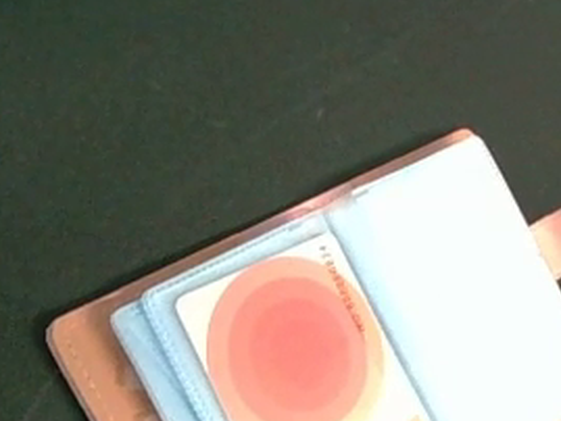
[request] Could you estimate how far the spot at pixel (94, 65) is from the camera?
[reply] 22.8 cm
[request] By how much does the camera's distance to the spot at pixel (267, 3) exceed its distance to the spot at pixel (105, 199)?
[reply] 4.4 cm
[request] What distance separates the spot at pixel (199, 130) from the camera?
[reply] 23.6 cm
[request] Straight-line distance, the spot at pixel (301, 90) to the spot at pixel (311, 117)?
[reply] 0.9 cm
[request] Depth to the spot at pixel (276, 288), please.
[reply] 21.9 cm
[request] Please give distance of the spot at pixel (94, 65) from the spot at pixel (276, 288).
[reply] 7.6 cm
